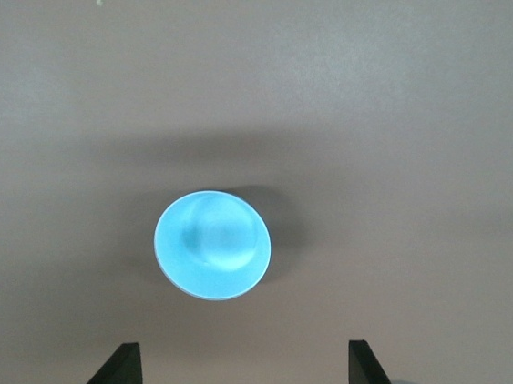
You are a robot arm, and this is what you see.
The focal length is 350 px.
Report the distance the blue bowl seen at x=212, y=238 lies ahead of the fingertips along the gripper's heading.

about 9.5 in

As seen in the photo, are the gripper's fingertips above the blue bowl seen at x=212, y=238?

no

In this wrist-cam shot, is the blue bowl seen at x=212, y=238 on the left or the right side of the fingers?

left

